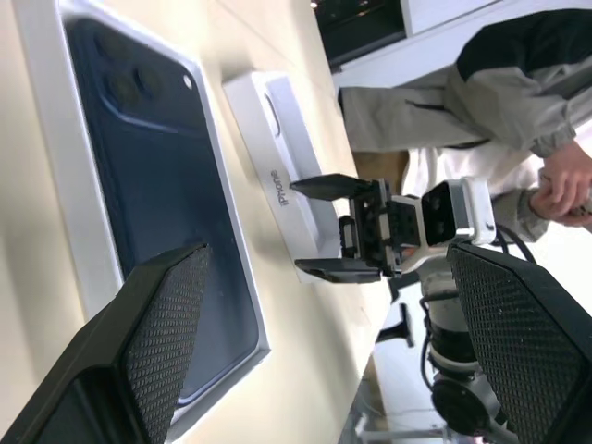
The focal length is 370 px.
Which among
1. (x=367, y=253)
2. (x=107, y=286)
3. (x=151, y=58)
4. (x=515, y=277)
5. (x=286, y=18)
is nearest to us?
(x=515, y=277)

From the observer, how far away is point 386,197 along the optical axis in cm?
28.5

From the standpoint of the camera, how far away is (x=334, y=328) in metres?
0.377

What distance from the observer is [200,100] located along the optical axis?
0.220m

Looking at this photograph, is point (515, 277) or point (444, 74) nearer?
point (515, 277)

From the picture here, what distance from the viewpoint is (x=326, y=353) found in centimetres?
34.5

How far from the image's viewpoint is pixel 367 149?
0.858m

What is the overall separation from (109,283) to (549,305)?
0.133 metres

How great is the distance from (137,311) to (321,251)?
319 millimetres

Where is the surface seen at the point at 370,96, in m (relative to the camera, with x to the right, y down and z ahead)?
(0.178, -0.306, 0.879)

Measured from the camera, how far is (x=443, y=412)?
399 millimetres

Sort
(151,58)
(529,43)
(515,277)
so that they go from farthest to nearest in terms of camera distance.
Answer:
(529,43) → (151,58) → (515,277)

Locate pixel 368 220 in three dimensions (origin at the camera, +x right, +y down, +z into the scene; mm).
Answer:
(58, -2, 295)

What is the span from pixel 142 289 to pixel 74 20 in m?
0.136

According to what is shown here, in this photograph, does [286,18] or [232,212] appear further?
[286,18]

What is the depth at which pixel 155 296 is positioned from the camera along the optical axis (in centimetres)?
6.8

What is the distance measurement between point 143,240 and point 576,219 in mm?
894

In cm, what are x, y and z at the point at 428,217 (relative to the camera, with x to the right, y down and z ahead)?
(9.9, -0.4, 27.3)

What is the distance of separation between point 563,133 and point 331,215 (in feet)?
2.003

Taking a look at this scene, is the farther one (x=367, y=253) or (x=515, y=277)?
(x=367, y=253)

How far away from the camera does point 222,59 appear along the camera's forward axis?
309mm

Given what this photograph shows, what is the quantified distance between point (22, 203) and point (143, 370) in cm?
9.9

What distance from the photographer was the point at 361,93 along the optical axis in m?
0.881
